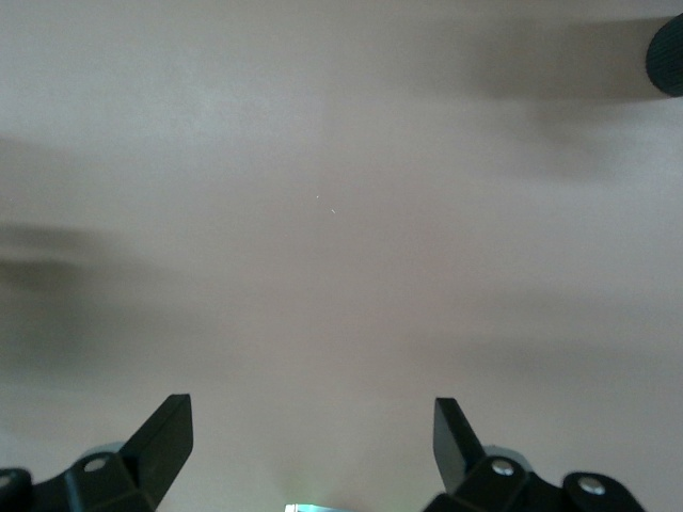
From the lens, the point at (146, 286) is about 0.637 m away.
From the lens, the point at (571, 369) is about 0.602 m away.
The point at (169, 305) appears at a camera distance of 0.639 m.
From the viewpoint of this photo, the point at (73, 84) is 0.588 m away.
